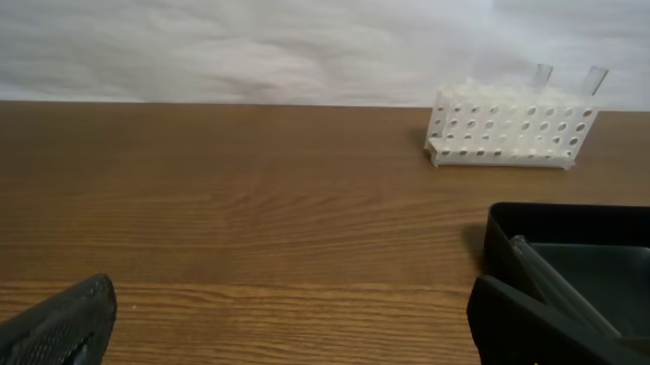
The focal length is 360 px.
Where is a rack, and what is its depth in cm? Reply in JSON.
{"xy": [510, 131], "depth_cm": 44.4}
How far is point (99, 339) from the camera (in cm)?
9.2
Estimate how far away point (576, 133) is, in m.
0.442
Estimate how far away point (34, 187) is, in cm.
42.3
